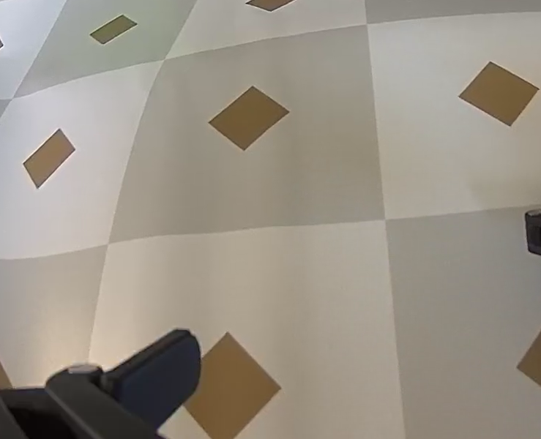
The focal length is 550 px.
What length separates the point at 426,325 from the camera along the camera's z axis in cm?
25.6

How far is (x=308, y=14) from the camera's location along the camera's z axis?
17.52 inches

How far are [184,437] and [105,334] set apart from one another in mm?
80

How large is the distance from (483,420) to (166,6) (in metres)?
0.49

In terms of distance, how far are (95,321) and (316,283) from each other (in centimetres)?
13.1

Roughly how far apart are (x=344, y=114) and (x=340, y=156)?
3.6 centimetres

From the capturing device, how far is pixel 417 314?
0.26 meters

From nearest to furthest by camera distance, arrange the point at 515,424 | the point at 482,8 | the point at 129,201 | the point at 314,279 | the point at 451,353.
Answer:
the point at 515,424
the point at 451,353
the point at 314,279
the point at 129,201
the point at 482,8

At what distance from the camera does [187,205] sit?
1.096 feet

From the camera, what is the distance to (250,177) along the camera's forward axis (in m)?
0.34

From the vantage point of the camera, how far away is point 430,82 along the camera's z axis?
351 mm

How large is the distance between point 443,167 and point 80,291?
231mm

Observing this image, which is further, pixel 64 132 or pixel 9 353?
pixel 64 132

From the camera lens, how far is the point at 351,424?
23.7 cm

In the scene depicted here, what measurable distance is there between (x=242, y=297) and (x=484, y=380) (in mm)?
131

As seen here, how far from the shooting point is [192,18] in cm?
49.8

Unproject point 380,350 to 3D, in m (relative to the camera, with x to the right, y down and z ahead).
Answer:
(0.052, 0.063, 0.255)

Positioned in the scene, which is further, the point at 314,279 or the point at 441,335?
the point at 314,279

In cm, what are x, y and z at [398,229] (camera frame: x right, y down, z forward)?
(6.9, 0.5, 29.1)

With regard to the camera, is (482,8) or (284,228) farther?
(482,8)

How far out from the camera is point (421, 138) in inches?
12.77

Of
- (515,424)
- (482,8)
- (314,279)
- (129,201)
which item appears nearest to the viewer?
(515,424)

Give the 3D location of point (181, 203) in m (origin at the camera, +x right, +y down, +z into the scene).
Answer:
(-0.056, -0.010, 0.337)
